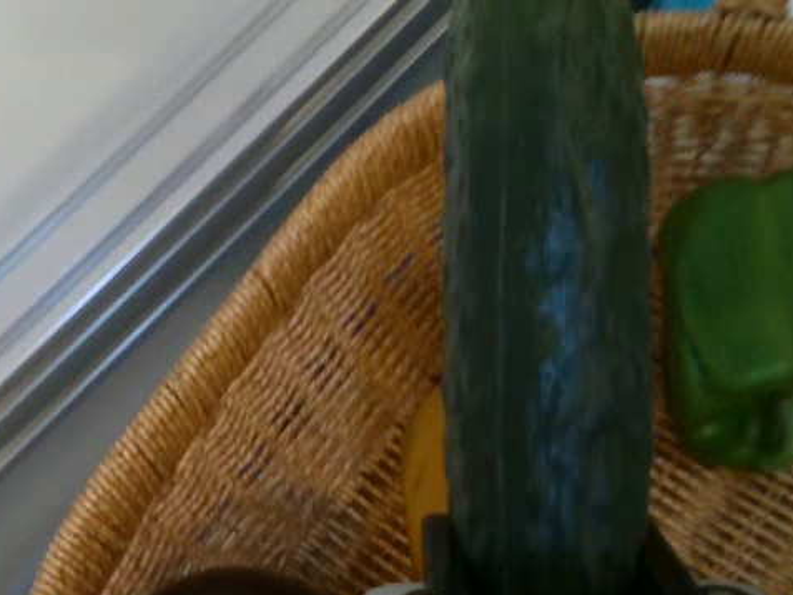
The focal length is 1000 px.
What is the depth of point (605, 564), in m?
0.15
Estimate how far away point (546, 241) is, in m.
0.14
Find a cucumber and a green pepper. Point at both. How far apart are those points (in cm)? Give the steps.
Cucumber: pixel (546, 150), depth ≈ 14.1 cm
Green pepper: pixel (775, 265), depth ≈ 29.5 cm
Offset across the image ≈ 9.6 cm
Depth offset = 29.5 - 14.1 = 15.4 cm
Distance = √(offset across the image² + depth offset²) = √(9.6² + 15.4²) = 18.1 cm
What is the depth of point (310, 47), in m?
0.43
